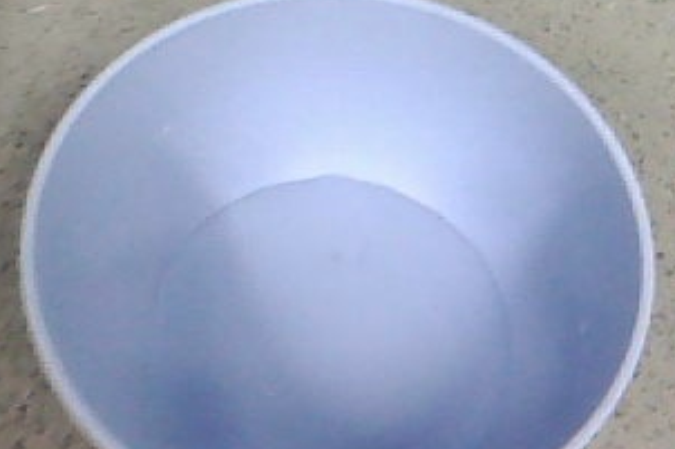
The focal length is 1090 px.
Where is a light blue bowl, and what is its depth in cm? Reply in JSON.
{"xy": [336, 242], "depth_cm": 32.9}
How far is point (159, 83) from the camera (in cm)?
28.4
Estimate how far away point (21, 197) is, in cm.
34.2
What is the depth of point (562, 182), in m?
0.29
